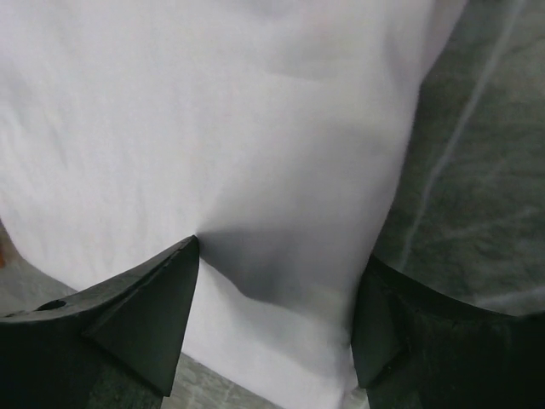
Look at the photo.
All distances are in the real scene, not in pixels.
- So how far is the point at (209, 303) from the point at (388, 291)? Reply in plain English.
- About 10.5 cm, straight-line.
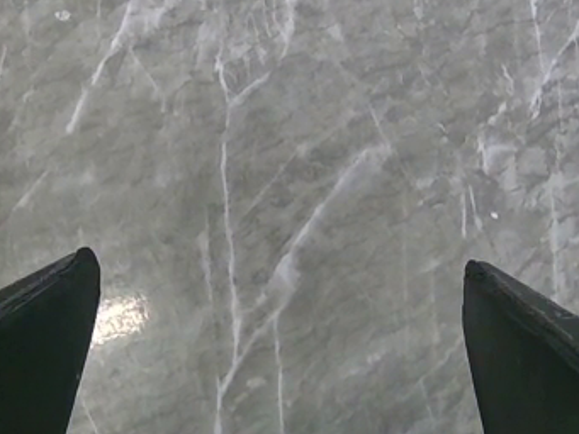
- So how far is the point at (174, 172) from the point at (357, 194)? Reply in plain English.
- About 9.7 cm, straight-line.
